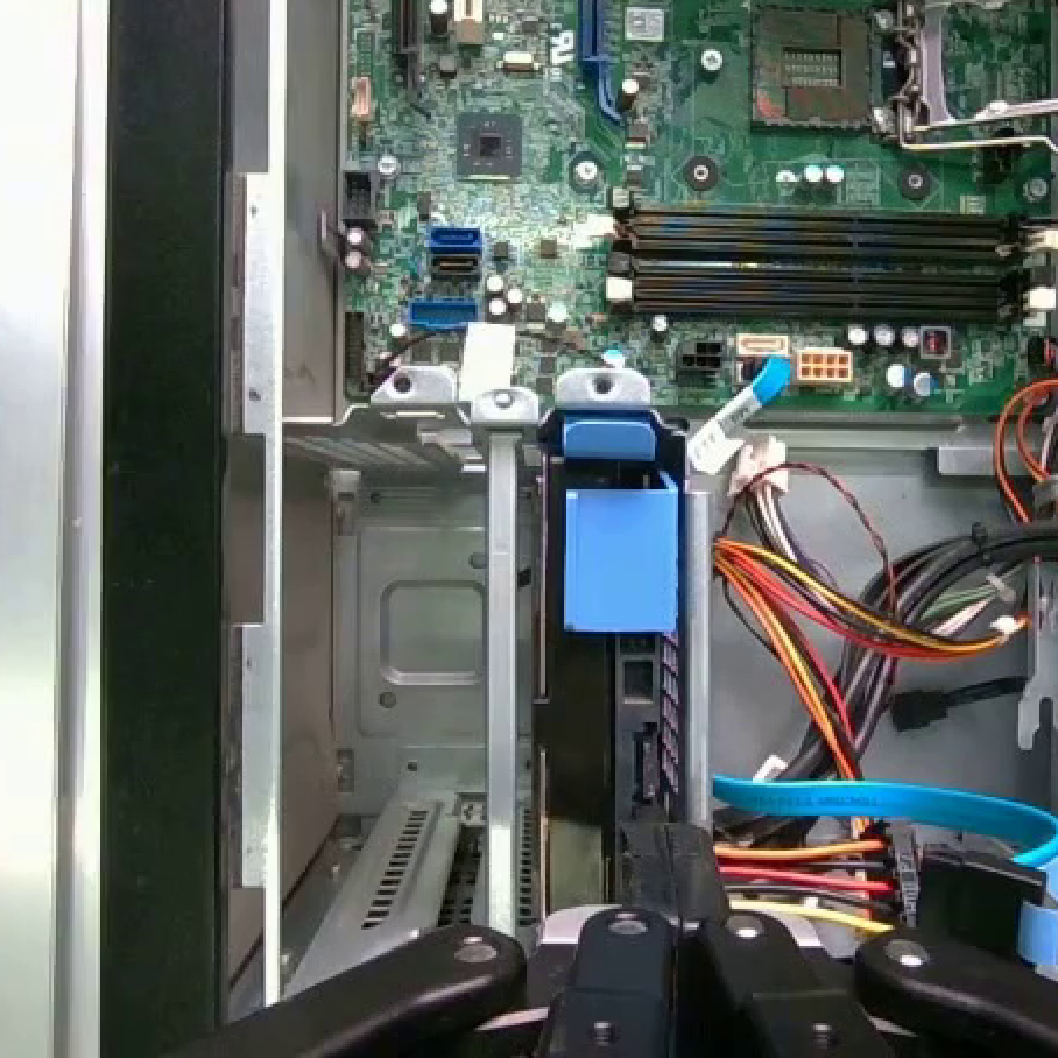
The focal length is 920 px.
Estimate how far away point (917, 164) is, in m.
0.321
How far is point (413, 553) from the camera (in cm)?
32.5
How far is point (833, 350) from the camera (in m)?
0.308
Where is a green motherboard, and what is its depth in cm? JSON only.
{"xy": [611, 138], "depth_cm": 31.6}
